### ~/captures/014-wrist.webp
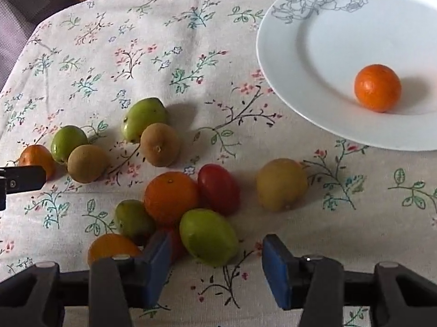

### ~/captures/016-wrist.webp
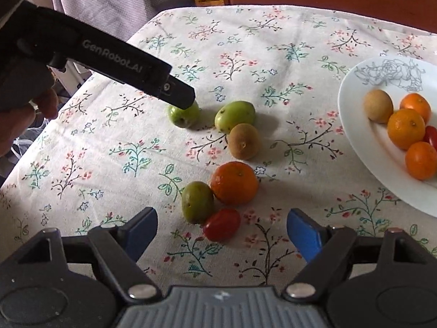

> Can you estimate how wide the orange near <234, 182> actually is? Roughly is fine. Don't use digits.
Thirty-three millimetres.
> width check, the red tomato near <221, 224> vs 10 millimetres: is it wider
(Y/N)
Y.
